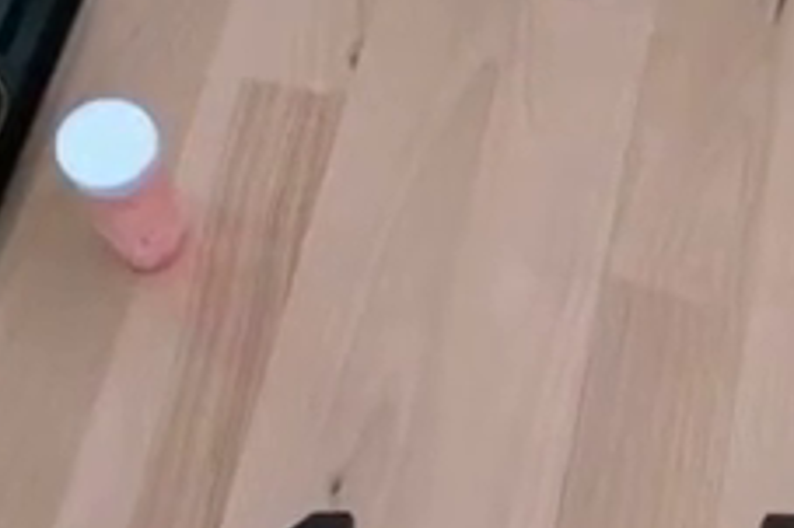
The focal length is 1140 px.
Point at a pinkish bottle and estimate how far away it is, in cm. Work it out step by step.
Position in the image: (110, 138)
Opposite edges: (84, 199), (167, 171)
Span in pixels = √((167 − 84)² + (199 − 171)²) = 88 px
Physical span ≈ 2.3 cm
Depth = focal length × physical span ÷ span in pixels = 1140 × 2.3 ÷ 88 = 29.8 cm
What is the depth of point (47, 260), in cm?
35.3
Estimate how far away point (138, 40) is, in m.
0.38
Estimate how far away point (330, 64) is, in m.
0.38
